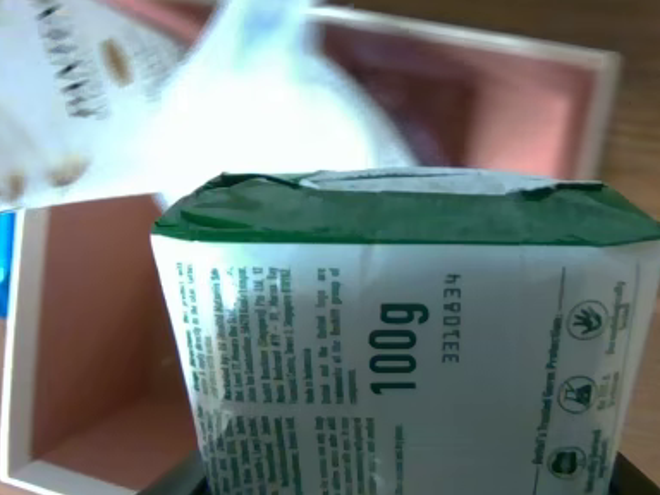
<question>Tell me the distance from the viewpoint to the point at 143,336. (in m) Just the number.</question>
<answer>0.30</answer>
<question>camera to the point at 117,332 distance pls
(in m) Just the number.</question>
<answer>0.28</answer>
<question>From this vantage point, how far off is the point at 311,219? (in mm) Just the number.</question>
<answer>59</answer>
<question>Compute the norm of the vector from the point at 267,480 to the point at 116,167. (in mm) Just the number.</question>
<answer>110</answer>
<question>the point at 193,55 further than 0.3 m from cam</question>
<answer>No</answer>
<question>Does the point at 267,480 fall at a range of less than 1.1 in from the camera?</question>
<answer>No</answer>
